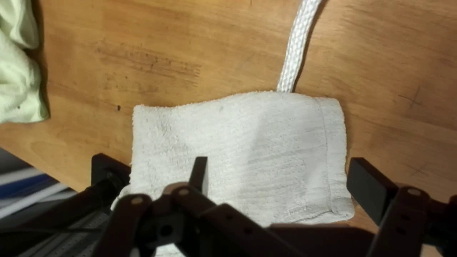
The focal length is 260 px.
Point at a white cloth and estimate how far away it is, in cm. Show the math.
Position in the image: (232, 136)
Edge pixels: (131, 166), (346, 154)
Size in the image = sqrt((346 - 131)**2 + (166 - 154)**2) = 215 px
Physical size ~ 20.3 cm
Depth = focal length * physical size / size in the image = 260 * 20.3 / 215 = 24.5 cm
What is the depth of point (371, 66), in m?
0.190
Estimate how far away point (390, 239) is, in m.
0.076
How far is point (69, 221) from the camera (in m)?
0.277
